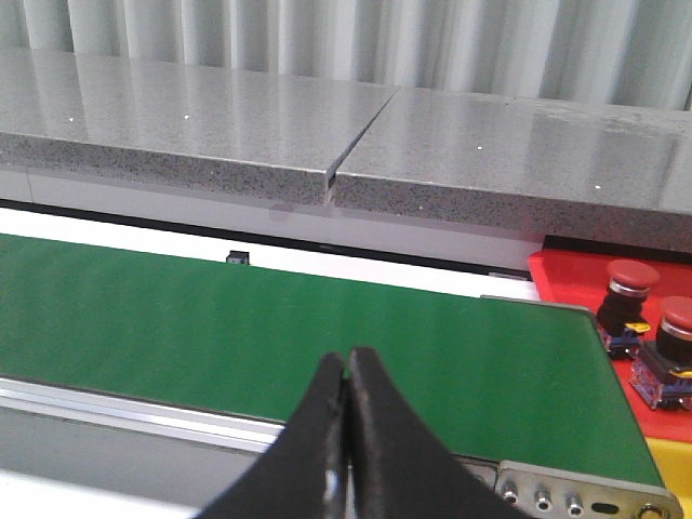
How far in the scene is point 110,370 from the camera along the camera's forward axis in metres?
0.29

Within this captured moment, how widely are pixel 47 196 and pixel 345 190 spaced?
0.36 meters

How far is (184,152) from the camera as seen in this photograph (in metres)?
0.56

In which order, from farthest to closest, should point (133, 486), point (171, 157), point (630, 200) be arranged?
point (171, 157)
point (630, 200)
point (133, 486)

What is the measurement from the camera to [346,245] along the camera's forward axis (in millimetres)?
586

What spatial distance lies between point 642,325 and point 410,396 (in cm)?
23.7

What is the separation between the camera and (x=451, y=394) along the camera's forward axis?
0.942 feet

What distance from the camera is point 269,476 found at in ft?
0.23

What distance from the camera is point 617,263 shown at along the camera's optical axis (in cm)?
42.3

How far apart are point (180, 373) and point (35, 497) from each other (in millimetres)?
108

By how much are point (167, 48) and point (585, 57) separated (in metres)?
0.88

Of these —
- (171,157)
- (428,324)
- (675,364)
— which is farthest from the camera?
(171,157)

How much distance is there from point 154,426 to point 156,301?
99 millimetres

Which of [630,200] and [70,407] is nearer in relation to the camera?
[70,407]

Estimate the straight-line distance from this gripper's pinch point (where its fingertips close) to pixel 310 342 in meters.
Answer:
0.21

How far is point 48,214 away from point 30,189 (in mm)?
34

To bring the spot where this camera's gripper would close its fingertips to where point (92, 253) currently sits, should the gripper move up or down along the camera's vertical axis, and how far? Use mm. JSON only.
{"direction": "up", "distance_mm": 27}

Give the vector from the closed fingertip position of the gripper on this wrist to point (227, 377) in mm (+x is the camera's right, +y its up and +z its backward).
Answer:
(-65, -38, -171)

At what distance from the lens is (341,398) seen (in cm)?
9.3

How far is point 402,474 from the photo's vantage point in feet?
0.23

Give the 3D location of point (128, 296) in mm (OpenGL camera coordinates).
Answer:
(-141, -33, -353)

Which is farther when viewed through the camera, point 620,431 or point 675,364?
point 675,364

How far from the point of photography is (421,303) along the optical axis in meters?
0.37

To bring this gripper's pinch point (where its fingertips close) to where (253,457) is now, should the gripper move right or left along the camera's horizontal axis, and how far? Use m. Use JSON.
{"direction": "left", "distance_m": 0.048}

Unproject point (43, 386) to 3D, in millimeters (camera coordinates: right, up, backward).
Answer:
(-153, -72, -276)

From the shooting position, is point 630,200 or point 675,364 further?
point 630,200

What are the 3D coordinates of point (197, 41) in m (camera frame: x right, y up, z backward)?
(-0.316, 0.446, -1.164)
